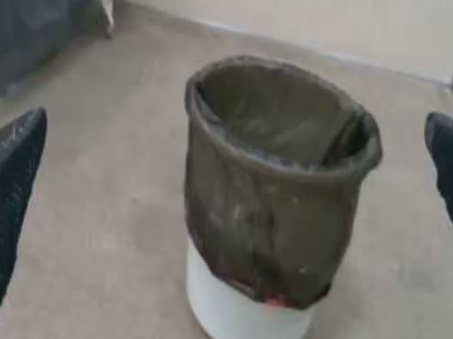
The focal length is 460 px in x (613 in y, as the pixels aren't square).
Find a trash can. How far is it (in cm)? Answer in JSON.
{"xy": [275, 200], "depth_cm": 52.2}
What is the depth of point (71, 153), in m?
0.924
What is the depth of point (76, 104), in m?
1.064
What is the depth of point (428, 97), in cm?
139.4
